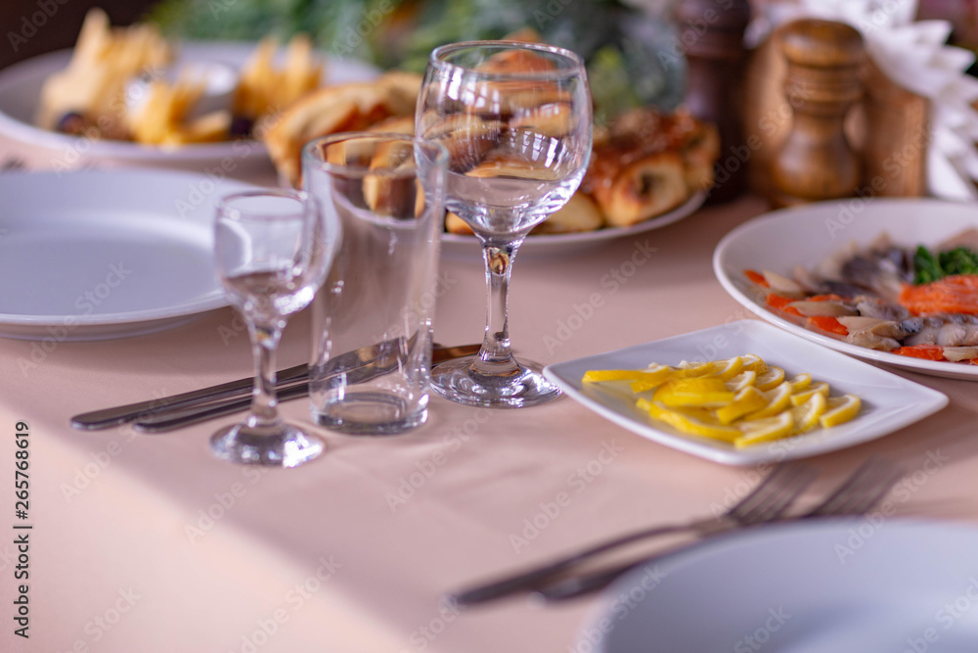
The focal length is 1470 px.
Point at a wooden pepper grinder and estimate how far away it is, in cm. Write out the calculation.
Location: (818, 113)
Endpoints: (812, 201), (825, 21)
Size in the image = √((825 - 812)² + (201 - 21)²) = 180 px
Actual size ≈ 11.0 cm
Distance = focal length × actual size / size in the image = 1470 × 11.0 / 180 = 89.8 cm
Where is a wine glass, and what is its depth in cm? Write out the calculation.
Location: (504, 179)
Endpoints: (495, 405), (510, 41)
Size in the image = √((510 - 495)² + (405 - 41)²) = 364 px
Actual size ≈ 15.9 cm
Distance = focal length × actual size / size in the image = 1470 × 15.9 / 364 = 64.2 cm
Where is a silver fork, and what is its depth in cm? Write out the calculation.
Location: (733, 518)
Endpoints: (452, 600), (813, 480)
Size in the image = √((813 - 452)² + (600 - 480)²) = 380 px
Actual size ≈ 14.8 cm
Distance = focal length × actual size / size in the image = 1470 × 14.8 / 380 = 57.3 cm
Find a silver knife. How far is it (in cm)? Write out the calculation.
Location: (242, 390)
Endpoints: (71, 425), (476, 346)
Size in the image = √((476 - 71)² + (425 - 346)²) = 413 px
Actual size ≈ 17.8 cm
Distance = focal length × actual size / size in the image = 1470 × 17.8 / 413 = 63.4 cm
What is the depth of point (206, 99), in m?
1.103
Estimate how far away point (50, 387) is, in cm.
66.3
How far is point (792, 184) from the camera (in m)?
0.918
